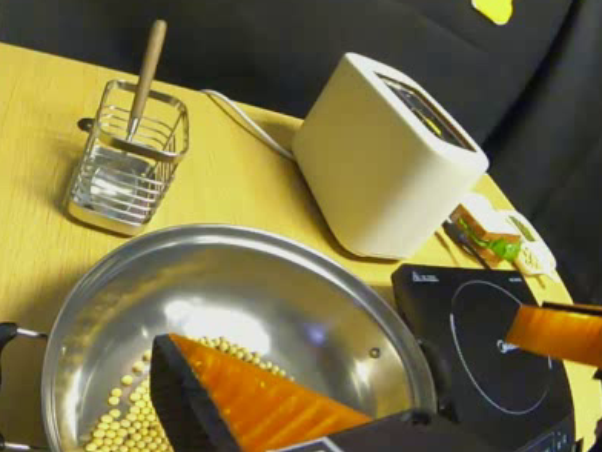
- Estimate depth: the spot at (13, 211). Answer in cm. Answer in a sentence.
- The estimated depth of the spot at (13, 211) from the camera is 34 cm.
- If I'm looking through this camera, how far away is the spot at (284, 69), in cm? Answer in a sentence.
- In this image, the depth of the spot at (284, 69) is roughly 80 cm.
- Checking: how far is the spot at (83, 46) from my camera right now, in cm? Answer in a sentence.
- By my estimate, the spot at (83, 46) is 59 cm from the camera.
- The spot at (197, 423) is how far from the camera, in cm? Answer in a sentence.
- The range from the camera to the spot at (197, 423) is 12 cm.
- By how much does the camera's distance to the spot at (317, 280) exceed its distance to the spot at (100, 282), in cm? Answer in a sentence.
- The distance from the camera to the spot at (317, 280) minus the distance to the spot at (100, 282) comes out to 12 cm.
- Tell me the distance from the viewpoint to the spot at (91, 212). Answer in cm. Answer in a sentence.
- The distance from the camera to the spot at (91, 212) is 37 cm.
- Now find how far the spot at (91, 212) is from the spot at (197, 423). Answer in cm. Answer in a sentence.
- A straight line from the spot at (197, 423) to the spot at (91, 212) would be 31 cm long.
